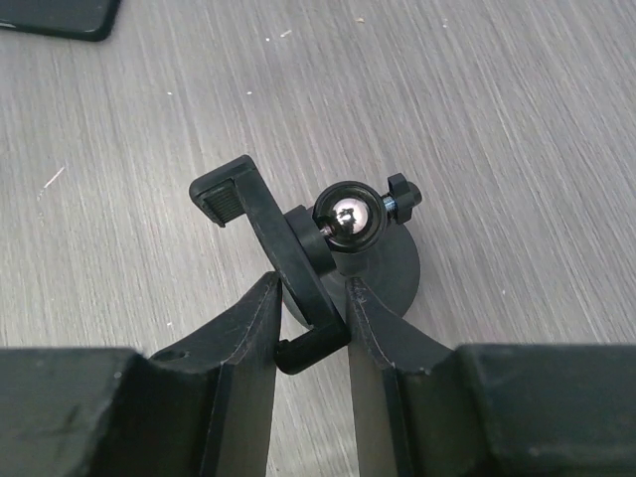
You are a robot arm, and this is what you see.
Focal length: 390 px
Input: Estimate the distance from the camera to the point seen at [260, 234].
Output: 126 millimetres.
Input: How far into the scene is point [460, 145], counting from the camera?
Output: 326 millimetres.
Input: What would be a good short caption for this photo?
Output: Robot gripper at a black phone-style mount
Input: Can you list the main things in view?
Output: Gripper fingers, black mount, grey wood-grain surface, dark object in corner
Input: How far back from the lens is the shiny ball joint seen at [350, 219]?
Output: 135 millimetres.
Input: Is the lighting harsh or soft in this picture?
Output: The lighting is soft and fairly even, with no harsh shadows.
